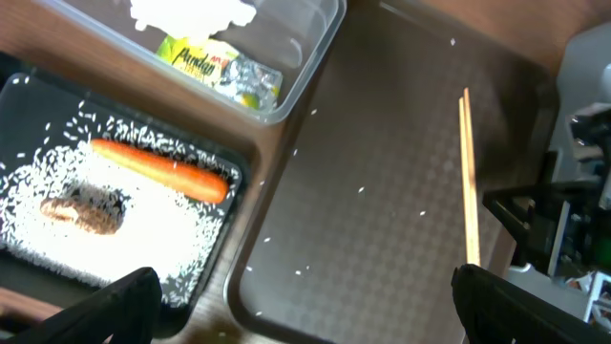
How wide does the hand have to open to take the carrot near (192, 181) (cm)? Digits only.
2.4

